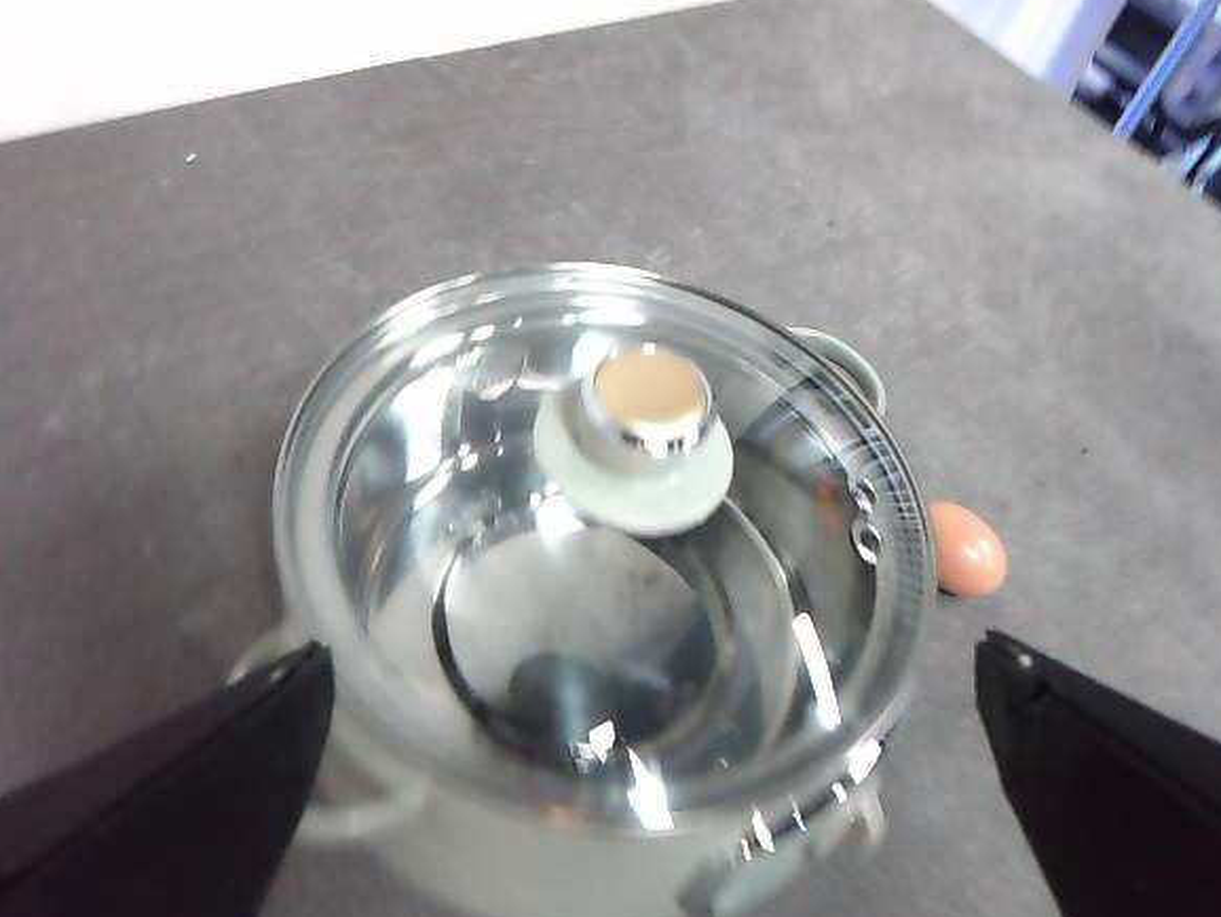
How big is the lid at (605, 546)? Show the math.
Physical size ≈ 23.7 cm
Edges: (281, 456), (916, 632)
Apparent size = √((916 − 281)² + (632 − 456)²) = 659 px
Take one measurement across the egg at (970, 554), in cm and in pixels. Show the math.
Physical size ≈ 4.6 cm
Edges: (964, 508), (975, 594)
Apparent size = √((975 − 964)² + (594 − 508)²) = 87 px
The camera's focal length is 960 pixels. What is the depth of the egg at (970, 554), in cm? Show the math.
Distance from the camera = focal length × physical size / apparent size = 960 × 4.6 / 87 = 50.8 cm
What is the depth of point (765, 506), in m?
0.46
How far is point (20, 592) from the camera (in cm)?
43.0
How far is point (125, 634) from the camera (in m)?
0.43
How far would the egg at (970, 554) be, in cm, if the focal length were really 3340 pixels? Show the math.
Distance from the camera = focal length × physical size / apparent size = 3340 × 4.6 / 87 = 176.6 cm
